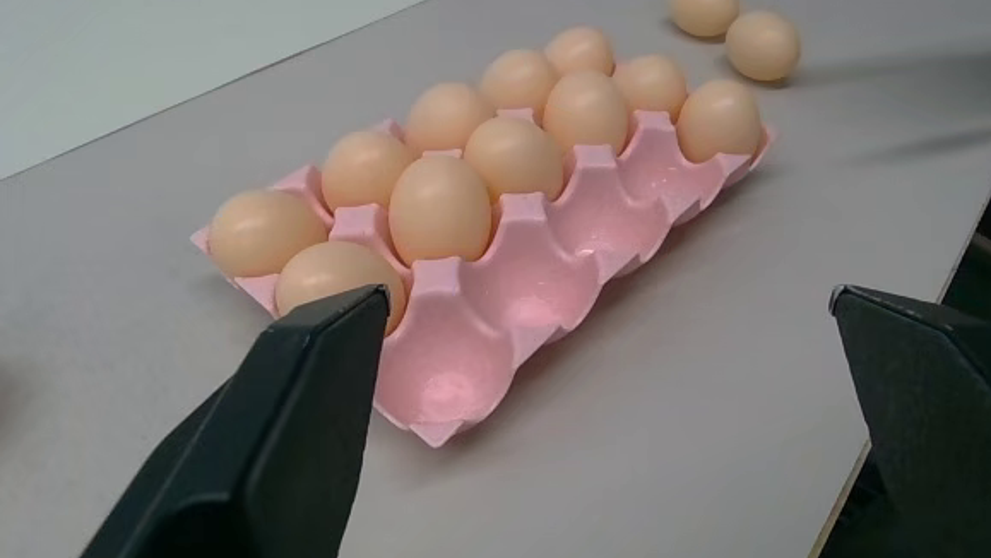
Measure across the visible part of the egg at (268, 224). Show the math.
Actual size ≈ 3.7 cm
Edge pixels: (215, 260), (303, 202)
Size in pixels = √((303 - 215)² + (260 - 202)²) = 105 px
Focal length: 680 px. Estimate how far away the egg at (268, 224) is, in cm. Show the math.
Depth = focal length × actual size / size in pixels = 680 × 3.7 / 105 = 24.0 cm
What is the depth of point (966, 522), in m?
0.073
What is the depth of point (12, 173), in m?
0.310
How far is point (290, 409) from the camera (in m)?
0.068
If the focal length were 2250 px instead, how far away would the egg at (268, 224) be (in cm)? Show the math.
Depth = focal length × actual size / size in pixels = 2250 × 3.7 / 105 = 79.3 cm
